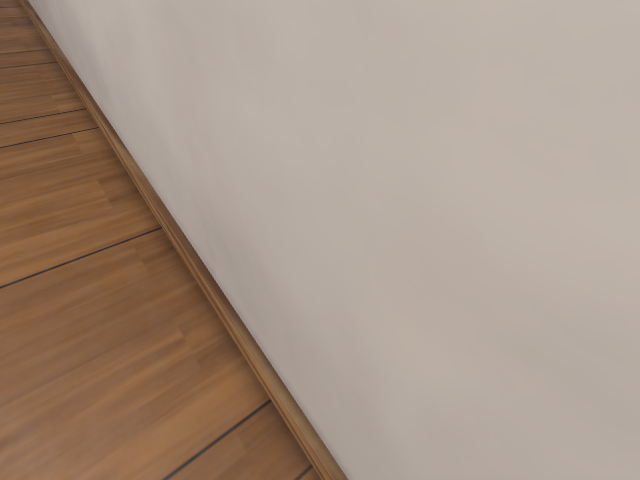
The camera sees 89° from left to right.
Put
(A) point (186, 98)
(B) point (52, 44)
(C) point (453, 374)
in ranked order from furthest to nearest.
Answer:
(B) point (52, 44) → (A) point (186, 98) → (C) point (453, 374)

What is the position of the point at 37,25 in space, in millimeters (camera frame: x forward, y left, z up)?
(1371, 1183, 899)

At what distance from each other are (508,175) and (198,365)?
666 mm

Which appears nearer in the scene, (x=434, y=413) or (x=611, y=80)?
(x=611, y=80)

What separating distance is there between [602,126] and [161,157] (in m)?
0.658

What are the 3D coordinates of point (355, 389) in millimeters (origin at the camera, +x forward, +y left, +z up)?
(340, -37, -156)

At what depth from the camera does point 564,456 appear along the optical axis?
16.7 centimetres

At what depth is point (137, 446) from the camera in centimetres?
55.2

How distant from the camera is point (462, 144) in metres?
0.143

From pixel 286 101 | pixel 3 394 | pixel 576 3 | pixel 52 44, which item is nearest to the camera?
pixel 576 3

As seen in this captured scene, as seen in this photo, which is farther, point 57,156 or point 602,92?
point 57,156

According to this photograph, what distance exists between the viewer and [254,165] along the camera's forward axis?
0.315 m

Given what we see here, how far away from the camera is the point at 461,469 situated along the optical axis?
0.804 ft

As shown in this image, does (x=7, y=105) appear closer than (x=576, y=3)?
No

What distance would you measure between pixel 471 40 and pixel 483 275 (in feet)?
0.337

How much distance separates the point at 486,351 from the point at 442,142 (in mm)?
115

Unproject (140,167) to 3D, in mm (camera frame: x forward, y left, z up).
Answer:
(866, 475, 192)

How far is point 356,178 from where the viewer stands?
206 mm

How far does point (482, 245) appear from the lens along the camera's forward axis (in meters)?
0.155

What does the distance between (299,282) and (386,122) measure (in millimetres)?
210

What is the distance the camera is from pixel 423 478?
0.985 feet

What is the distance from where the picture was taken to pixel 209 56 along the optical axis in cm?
29.7

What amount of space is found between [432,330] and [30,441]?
691 millimetres
